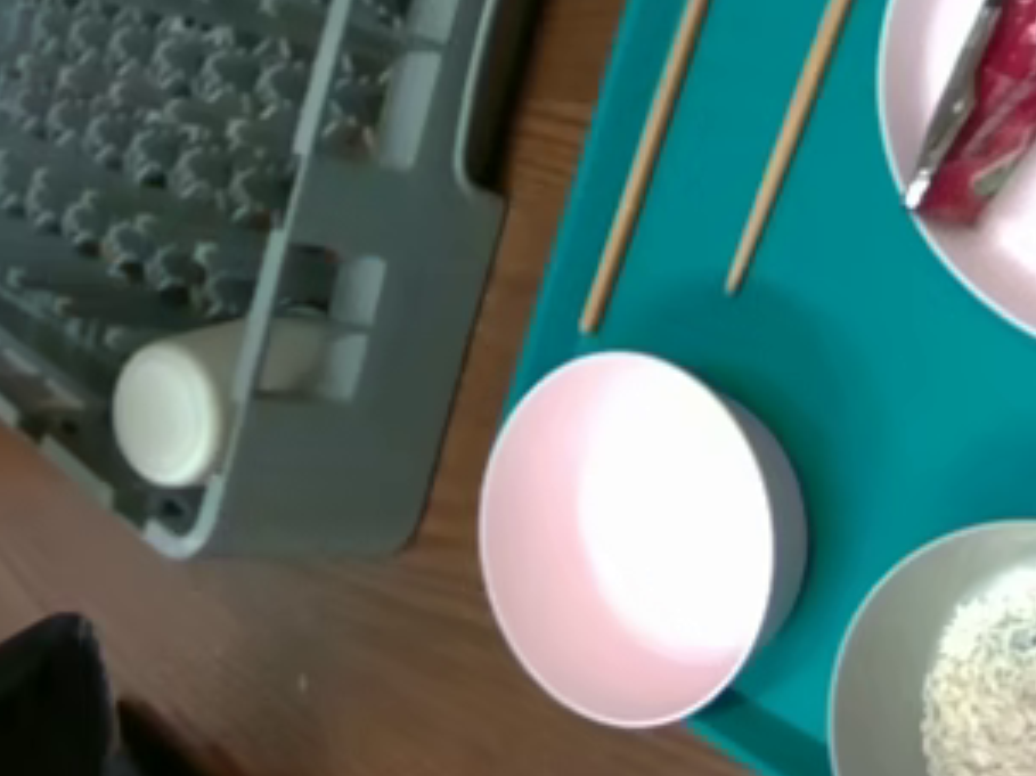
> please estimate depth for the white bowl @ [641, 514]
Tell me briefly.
The white bowl @ [641, 514] lies at roughly 15.3 inches from the camera.
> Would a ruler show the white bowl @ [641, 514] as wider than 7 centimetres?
yes
